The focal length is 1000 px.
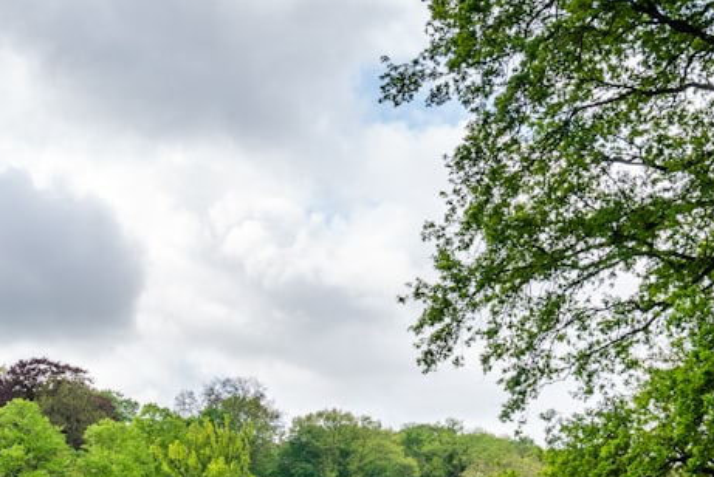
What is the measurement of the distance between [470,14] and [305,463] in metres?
57.2

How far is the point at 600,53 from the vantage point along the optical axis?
1245cm

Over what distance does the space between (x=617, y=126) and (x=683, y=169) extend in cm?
98

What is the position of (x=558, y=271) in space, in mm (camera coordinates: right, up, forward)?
(2365, -417, 12177)

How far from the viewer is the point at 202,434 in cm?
5095

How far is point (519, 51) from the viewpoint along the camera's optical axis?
12205 millimetres

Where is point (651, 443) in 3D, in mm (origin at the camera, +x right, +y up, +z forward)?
(3053, -2157, 10636)

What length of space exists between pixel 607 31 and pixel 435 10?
6.74ft

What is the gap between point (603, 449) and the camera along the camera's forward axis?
1058 cm

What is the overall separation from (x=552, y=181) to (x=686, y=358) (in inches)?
118

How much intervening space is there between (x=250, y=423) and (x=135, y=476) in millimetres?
21240

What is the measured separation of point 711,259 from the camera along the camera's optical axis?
38.5 ft

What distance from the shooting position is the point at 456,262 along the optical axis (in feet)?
41.2

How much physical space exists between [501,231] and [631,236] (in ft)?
4.90

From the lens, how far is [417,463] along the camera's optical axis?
69.1m

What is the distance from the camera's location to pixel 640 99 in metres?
12.8

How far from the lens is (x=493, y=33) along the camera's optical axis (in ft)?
39.9

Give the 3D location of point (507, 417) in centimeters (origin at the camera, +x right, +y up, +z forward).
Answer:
(181, -218, 1222)
